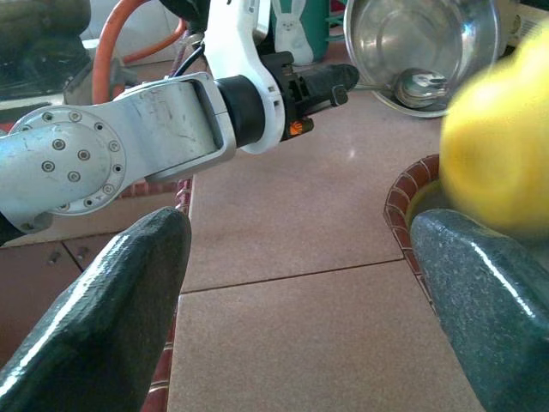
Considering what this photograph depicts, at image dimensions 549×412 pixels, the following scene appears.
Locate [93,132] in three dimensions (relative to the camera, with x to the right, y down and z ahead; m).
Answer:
(-0.094, -0.035, 0.175)

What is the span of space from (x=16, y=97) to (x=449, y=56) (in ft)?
2.118

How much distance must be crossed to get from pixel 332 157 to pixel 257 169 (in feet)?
0.221

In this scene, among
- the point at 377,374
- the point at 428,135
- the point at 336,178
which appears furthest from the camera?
the point at 428,135

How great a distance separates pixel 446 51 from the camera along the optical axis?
36.1cm

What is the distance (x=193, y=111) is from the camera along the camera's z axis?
7.95 inches

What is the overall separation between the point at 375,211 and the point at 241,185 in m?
0.111

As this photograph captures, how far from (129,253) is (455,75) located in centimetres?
38.9

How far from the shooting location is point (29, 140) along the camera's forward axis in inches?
6.42

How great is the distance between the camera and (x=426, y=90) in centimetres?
33.8

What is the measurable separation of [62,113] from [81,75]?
0.524 meters

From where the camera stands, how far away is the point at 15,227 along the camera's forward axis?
0.561 feet

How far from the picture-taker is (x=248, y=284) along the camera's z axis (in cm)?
21.3

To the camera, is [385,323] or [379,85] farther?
[379,85]

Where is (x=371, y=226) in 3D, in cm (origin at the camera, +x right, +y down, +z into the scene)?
(6.6, 1.7, 23.8)

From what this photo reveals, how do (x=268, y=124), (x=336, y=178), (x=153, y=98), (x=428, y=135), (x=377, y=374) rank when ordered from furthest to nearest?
(x=428, y=135), (x=336, y=178), (x=268, y=124), (x=153, y=98), (x=377, y=374)

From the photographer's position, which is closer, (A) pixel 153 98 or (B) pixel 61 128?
(B) pixel 61 128

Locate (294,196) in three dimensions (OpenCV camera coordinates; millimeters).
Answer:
(15, -4, 272)

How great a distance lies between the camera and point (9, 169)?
0.160 m

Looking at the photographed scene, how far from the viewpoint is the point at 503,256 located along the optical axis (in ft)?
0.217

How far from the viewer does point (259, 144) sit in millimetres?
242

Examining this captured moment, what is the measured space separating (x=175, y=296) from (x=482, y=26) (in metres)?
0.403
